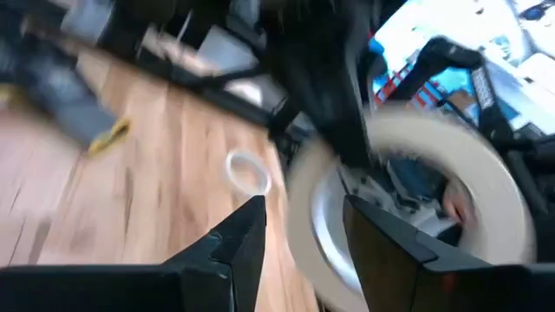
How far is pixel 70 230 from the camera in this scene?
0.284 metres

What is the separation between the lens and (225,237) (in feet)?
0.225

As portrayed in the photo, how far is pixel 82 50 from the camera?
0.456 metres

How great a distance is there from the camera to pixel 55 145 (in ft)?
1.077

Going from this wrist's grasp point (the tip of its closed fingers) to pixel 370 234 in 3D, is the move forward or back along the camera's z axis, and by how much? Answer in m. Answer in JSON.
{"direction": "back", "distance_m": 0.030}

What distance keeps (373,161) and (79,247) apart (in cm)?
29.7

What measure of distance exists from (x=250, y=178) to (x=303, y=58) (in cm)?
40.2

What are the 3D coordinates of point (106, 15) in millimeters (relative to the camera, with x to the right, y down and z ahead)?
(-311, -258, 497)

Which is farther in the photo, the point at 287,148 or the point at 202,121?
the point at 287,148

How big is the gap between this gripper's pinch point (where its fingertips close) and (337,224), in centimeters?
6.3

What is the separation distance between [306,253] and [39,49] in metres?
0.440

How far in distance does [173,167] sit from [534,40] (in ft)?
15.866

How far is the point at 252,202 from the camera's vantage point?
0.096 m

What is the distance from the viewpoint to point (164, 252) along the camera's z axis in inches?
13.08

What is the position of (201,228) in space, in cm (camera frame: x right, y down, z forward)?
(-10.9, 9.6, 38.9)

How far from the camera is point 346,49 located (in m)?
0.135

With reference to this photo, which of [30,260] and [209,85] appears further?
[209,85]

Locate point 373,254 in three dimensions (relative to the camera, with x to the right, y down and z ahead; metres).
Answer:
(0.026, 0.027, 0.078)

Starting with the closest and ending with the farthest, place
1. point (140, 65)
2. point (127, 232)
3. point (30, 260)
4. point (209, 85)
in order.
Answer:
point (30, 260) → point (127, 232) → point (140, 65) → point (209, 85)

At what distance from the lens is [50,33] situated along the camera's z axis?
43.1cm

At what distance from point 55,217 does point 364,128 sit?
12.37 inches

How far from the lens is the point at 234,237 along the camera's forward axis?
6.9 centimetres

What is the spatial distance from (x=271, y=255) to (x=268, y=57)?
0.358 meters

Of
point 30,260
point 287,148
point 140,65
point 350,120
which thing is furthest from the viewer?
point 287,148

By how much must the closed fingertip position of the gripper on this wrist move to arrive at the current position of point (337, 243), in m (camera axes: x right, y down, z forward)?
(0.023, 0.030, 0.053)

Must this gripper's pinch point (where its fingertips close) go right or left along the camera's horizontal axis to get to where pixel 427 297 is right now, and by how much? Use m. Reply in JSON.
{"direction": "right", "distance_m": 0.019}

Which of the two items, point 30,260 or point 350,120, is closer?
point 350,120
